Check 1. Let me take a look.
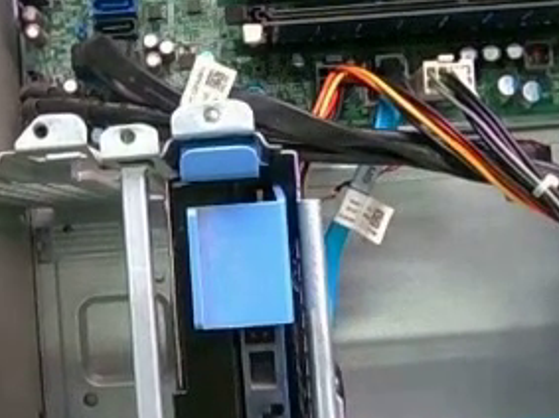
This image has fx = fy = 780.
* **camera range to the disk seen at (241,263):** 16.5 cm.
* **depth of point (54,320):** 31.3 cm.
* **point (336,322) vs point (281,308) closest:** Point (281,308).
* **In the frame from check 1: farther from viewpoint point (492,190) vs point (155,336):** Point (492,190).
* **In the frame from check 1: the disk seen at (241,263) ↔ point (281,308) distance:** 1.3 cm.
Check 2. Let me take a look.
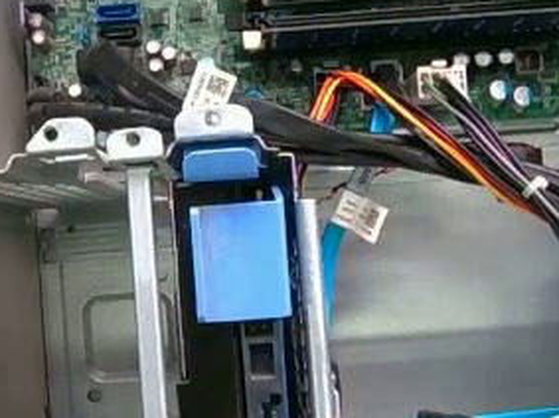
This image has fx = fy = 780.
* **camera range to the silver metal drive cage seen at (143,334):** 17.4 cm.
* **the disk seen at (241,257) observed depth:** 17.4 cm.
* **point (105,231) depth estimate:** 32.5 cm.
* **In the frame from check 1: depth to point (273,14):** 30.1 cm.
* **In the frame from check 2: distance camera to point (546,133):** 32.6 cm.
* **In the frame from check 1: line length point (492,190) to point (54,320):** 18.8 cm.
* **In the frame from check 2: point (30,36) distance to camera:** 30.8 cm.
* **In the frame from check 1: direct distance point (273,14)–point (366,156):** 7.9 cm.
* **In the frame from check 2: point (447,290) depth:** 33.4 cm.
